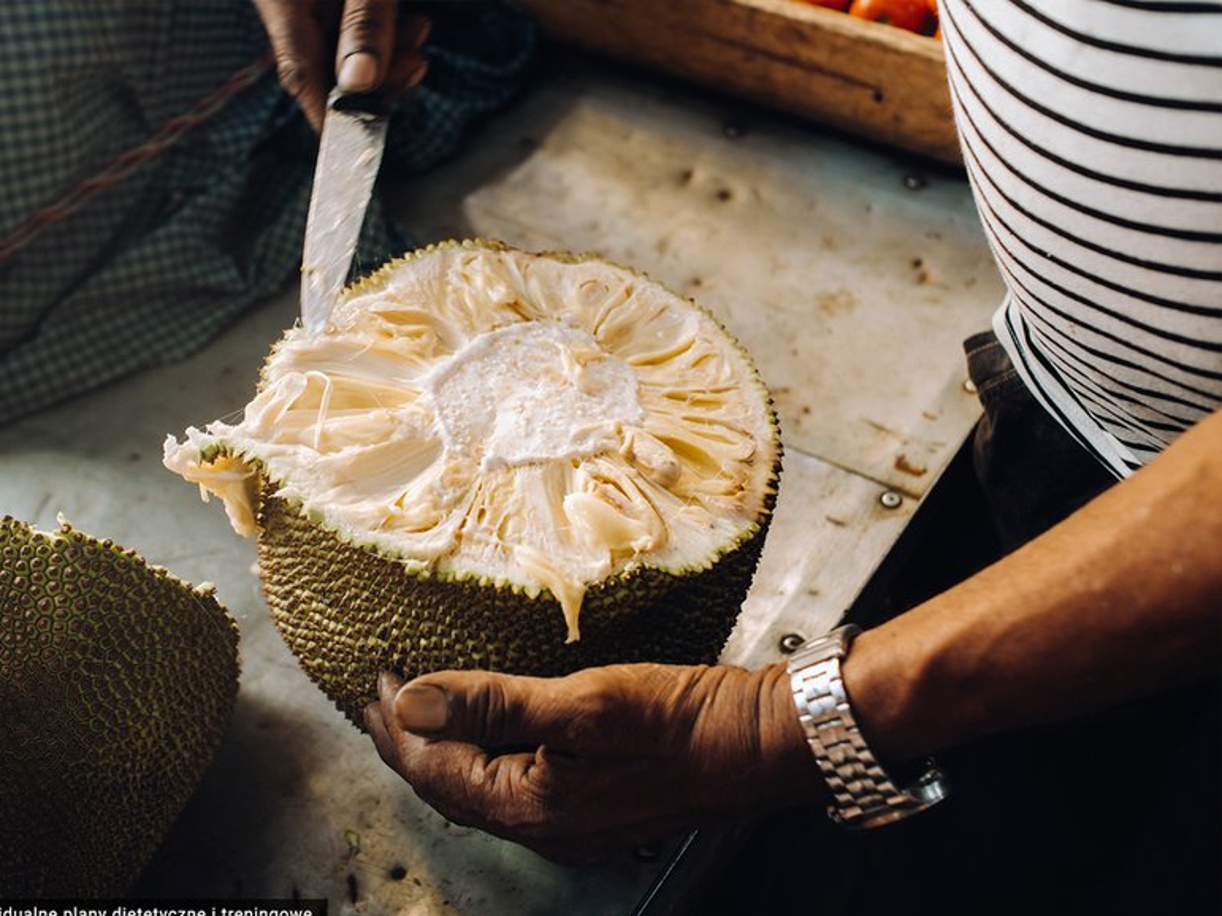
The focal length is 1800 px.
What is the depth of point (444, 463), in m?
0.661
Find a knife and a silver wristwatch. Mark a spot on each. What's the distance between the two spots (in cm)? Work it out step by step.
Knife: pixel (339, 197), depth ≈ 73.9 cm
Silver wristwatch: pixel (848, 742), depth ≈ 59.6 cm
Difference across the image ≈ 27.3 cm
Depth difference = 73.9 - 59.6 = 14.3 cm
Total distance = √(difference across the image² + depth difference²) = √(27.3² + 14.3²) = 30.8 cm
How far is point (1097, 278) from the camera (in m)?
0.616
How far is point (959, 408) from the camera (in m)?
0.879
